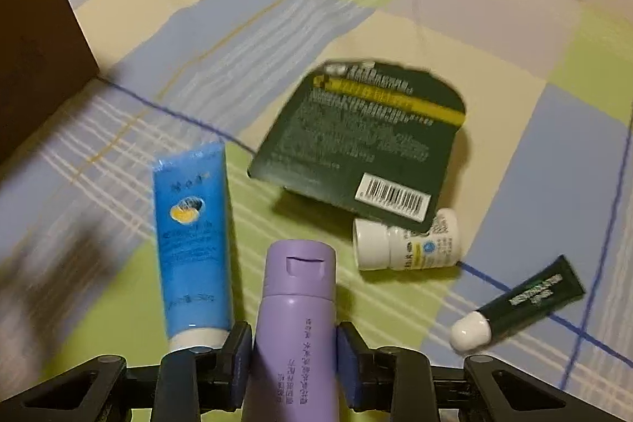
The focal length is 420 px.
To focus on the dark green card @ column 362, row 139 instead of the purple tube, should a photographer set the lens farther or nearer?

Farther

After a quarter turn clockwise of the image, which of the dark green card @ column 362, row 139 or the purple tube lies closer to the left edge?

The purple tube

